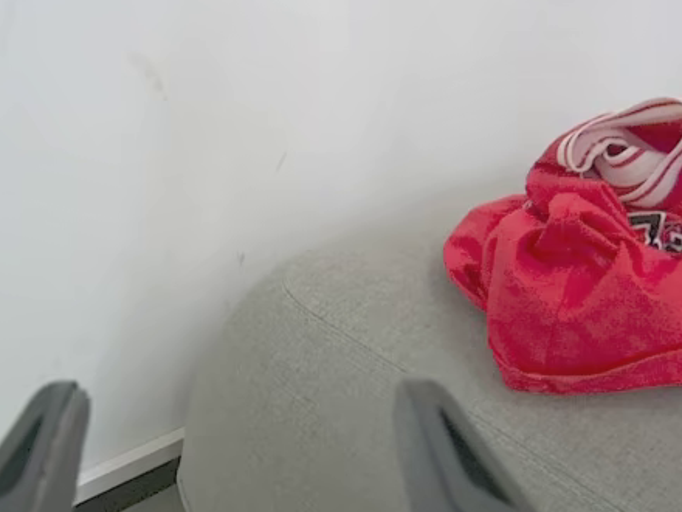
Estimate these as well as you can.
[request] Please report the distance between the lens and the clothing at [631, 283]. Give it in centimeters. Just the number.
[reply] 42.9
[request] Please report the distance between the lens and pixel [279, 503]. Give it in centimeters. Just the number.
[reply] 51.0
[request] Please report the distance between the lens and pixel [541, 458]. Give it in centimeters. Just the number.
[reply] 42.4
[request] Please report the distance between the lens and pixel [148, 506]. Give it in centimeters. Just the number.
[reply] 73.0
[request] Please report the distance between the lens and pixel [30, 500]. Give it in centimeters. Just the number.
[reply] 8.0
